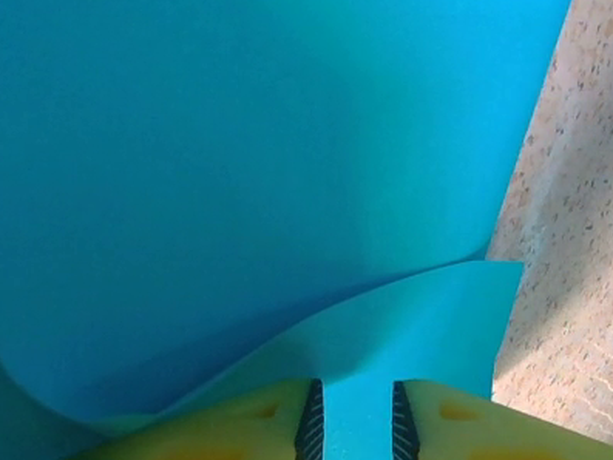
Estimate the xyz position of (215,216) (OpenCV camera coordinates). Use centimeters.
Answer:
(-1.0, -0.2, 7.1)

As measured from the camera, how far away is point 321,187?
8.1 cm

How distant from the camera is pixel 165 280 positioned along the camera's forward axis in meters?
0.070

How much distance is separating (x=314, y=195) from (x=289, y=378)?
2.8 cm

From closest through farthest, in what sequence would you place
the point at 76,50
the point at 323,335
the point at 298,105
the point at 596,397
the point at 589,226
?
the point at 76,50 < the point at 298,105 < the point at 323,335 < the point at 589,226 < the point at 596,397

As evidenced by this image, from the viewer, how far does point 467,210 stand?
0.110 meters

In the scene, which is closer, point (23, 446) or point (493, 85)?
point (23, 446)

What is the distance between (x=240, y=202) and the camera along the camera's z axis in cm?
7.3

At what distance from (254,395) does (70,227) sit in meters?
0.036

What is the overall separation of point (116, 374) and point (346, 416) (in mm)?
50

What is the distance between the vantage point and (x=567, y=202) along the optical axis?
5.73 inches

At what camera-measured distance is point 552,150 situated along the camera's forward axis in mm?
127

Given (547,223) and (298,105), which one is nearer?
(298,105)

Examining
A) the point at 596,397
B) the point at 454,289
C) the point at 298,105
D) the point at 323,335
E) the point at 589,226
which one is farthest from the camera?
the point at 596,397

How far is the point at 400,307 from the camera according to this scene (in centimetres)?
10.7

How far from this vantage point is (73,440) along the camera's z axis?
7.1cm

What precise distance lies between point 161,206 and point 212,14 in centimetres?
2.1

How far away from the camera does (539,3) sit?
99 mm

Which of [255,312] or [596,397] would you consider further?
[596,397]

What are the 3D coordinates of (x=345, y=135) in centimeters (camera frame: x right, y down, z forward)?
(0.5, -1.3, 8.0)

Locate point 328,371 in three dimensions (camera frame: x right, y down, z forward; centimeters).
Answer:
(0.4, 2.3, 9.9)

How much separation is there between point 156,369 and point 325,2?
0.048 metres
